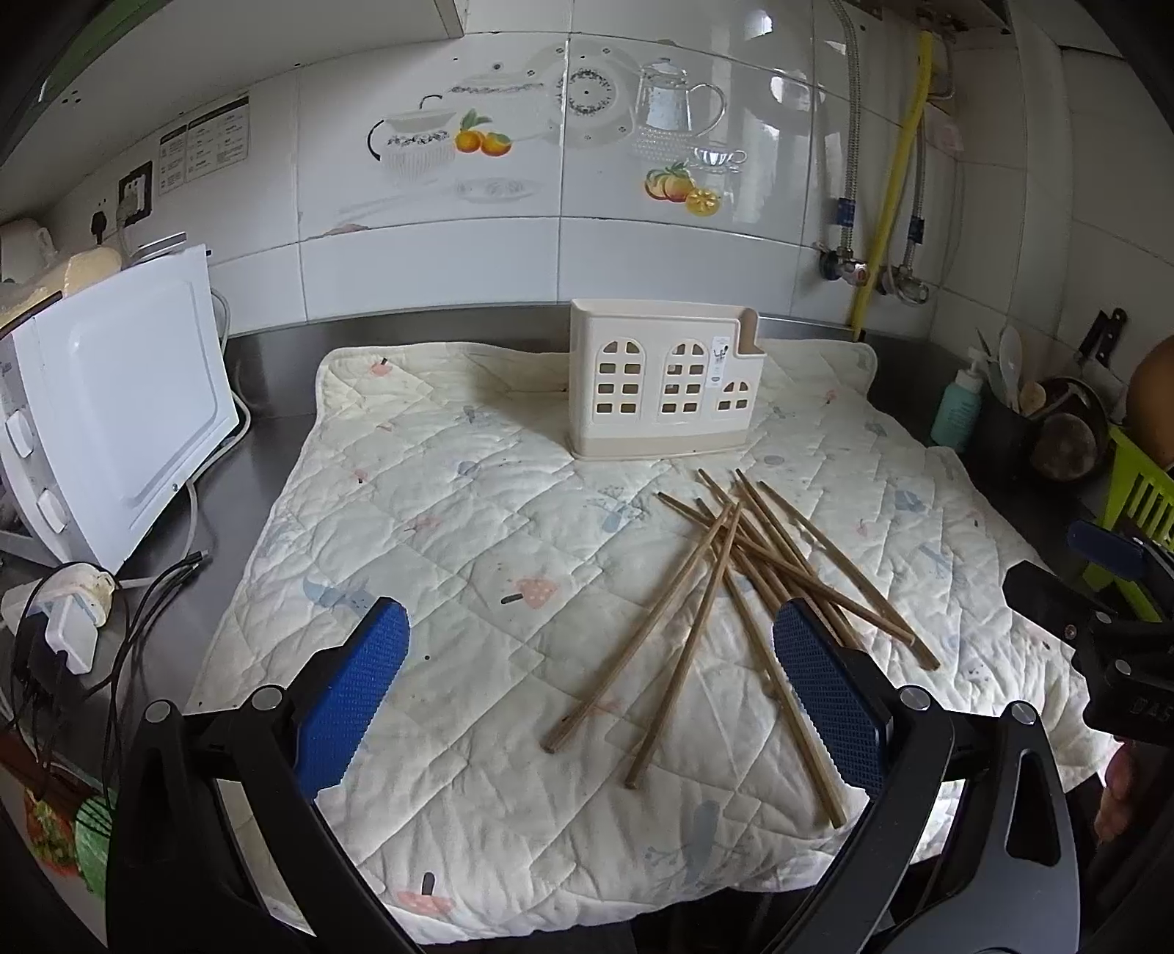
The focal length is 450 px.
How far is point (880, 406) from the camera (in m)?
0.633
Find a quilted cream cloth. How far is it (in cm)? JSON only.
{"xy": [434, 488], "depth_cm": 37.7}
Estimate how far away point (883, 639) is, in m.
0.256
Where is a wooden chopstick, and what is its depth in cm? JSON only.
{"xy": [731, 534], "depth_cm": 32.4}
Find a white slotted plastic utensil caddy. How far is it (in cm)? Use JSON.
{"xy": [662, 376], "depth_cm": 39.7}
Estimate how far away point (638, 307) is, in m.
0.417
